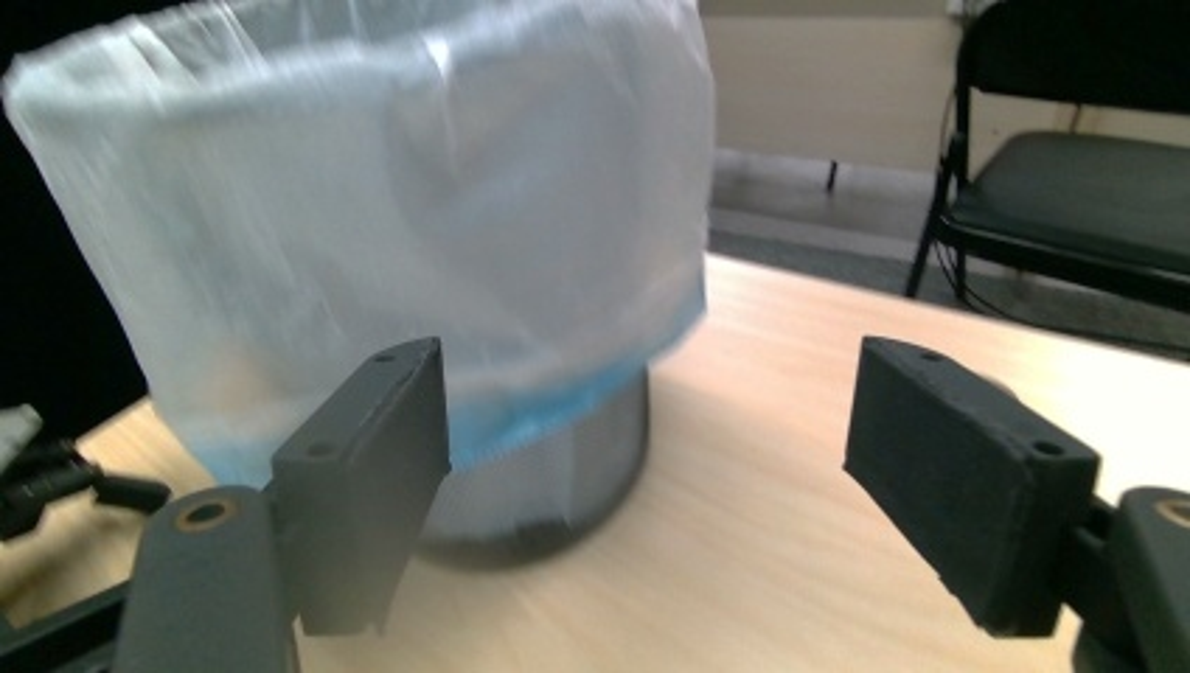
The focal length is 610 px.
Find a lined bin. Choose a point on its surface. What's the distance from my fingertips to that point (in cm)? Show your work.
Where the fingertips would meet: at (642, 371), depth ≈ 11.2 cm
Lined bin: at (422, 239), depth ≈ 18.5 cm
Ahead = object depth - fingertip depth = 18.5 - 11.2 = 7.3 cm
Right of the fingertips ≈ -6.1 cm
Down from the fingertips ≈ -3.6 cm
Straight-line distance = sqrt(ahead^2 + right^2 + down^2) = sqrt(7.3^2 + (-6.1)^2 + (-3.6)^2) = 10.2 cm
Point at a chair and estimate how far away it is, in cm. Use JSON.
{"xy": [1079, 169], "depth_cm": 103.7}
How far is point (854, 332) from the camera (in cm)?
44.9
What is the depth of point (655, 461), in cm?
38.5
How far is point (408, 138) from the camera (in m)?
0.166
